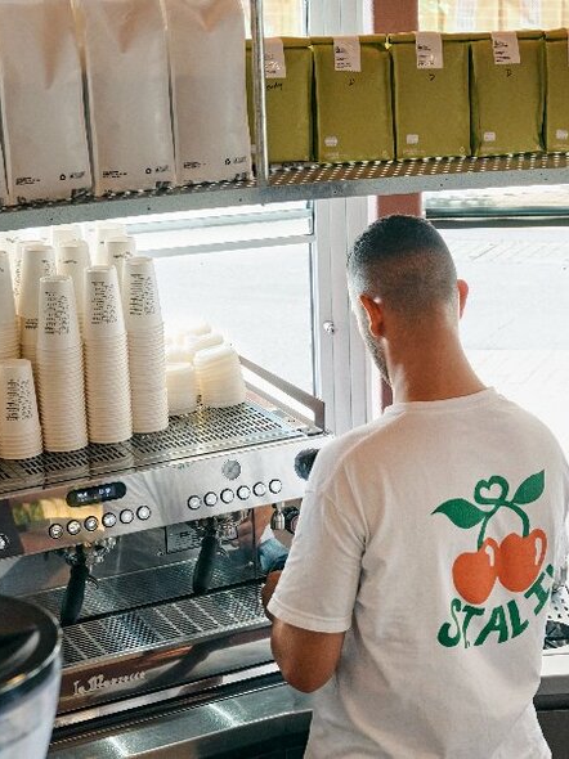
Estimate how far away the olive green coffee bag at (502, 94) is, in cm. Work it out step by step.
Endpoints: (507, 31), (507, 155)
Actual size ≈ 25.3 cm
Apparent size = 155 - 31 = 124 px
Focal length ≈ 1410 px
Depth = focal length * actual size / apparent size = 1410 * 25.3 / 124 = 287.7 cm
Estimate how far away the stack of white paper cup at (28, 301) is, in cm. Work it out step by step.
Endpoints: (39, 243), (32, 362)
Actual size ≈ 21.0 cm
Apparent size = sqrt((39 - 32)^2 + (362 - 243)^2) = 119 px
Depth = focal length * actual size / apparent size = 1410 * 21.0 / 119 = 248.8 cm
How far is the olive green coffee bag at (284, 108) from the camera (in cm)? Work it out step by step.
Endpoints: (277, 37), (283, 164)
Actual size ≈ 24.9 cm
Apparent size = sqrt((283 - 277)^2 + (164 - 37)^2) = 127 px
Depth = focal length * actual size / apparent size = 1410 * 24.9 / 127 = 276.4 cm
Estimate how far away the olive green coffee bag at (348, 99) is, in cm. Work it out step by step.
Endpoints: (350, 36), (356, 163)
Actual size ≈ 25.5 cm
Apparent size = sqrt((356 - 350)^2 + (163 - 36)^2) = 127 px
Depth = focal length * actual size / apparent size = 1410 * 25.5 / 127 = 283.1 cm
